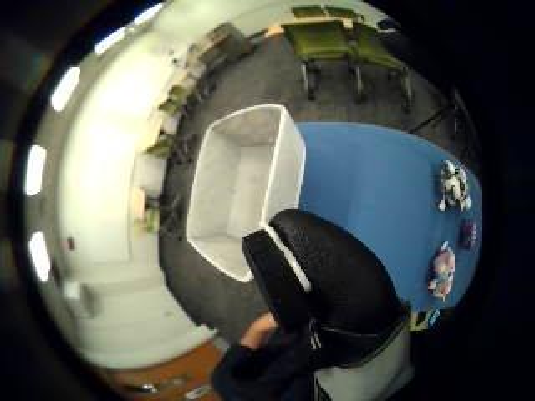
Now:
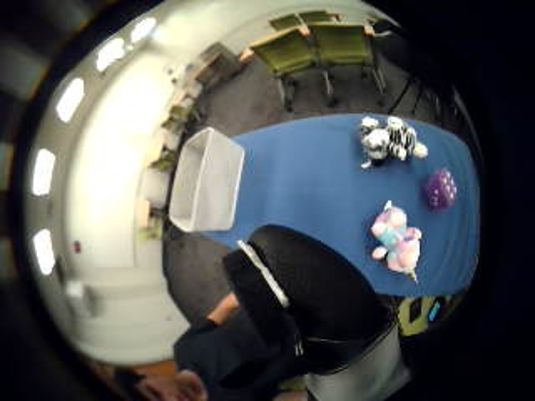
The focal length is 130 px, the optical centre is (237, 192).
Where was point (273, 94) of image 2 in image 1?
[291, 80]
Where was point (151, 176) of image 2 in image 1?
[146, 163]
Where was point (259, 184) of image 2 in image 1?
[334, 207]
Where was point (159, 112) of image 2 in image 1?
[157, 94]
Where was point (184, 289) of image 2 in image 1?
[184, 285]
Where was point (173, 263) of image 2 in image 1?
[171, 257]
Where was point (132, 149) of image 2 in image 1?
[126, 133]
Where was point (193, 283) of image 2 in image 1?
[194, 280]
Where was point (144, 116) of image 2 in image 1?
[140, 96]
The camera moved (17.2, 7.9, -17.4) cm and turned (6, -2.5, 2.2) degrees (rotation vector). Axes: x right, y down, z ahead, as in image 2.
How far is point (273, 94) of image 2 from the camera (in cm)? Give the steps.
Same point in image 1: (291, 80)
Lens distortion: too large to triangulate
Depth ≈ 145.3 cm
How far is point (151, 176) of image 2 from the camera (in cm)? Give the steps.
Same point in image 1: (146, 163)
Lens distortion: too large to triangulate
Depth ≈ 241.4 cm
